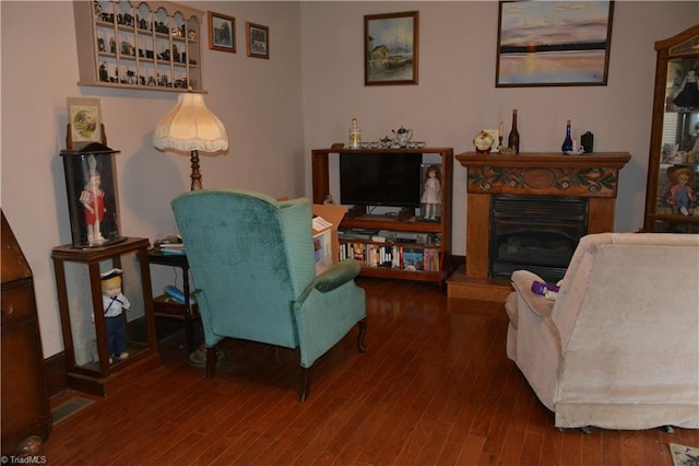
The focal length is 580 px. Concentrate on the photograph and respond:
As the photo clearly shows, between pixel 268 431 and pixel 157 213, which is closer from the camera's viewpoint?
pixel 268 431

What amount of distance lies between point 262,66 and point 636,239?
3573 millimetres

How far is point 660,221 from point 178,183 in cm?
354

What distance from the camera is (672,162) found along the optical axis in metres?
4.18

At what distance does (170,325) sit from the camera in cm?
396

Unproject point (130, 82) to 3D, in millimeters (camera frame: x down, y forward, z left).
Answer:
(-916, 3531, 1336)

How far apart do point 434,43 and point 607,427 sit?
3.62m

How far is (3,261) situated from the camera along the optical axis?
2.39m

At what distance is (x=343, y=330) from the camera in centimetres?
335

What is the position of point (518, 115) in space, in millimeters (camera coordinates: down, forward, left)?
(-1007, 4965, -1447)

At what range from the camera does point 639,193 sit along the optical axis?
4.71 meters

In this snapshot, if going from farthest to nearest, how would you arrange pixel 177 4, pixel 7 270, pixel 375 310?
1. pixel 375 310
2. pixel 177 4
3. pixel 7 270

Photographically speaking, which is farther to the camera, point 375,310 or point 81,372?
point 375,310

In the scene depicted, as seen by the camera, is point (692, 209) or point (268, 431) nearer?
point (268, 431)

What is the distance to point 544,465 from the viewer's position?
7.96ft

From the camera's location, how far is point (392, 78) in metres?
5.34

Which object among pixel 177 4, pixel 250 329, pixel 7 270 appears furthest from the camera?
pixel 177 4

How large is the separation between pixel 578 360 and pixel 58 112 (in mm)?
2895

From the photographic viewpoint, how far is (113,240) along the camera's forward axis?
320cm

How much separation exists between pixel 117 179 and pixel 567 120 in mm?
3520

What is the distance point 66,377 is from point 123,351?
1.04 feet

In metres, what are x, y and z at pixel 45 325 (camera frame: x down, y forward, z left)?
(0.50, 3.12, 1.64)

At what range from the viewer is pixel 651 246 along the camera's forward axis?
7.45 ft
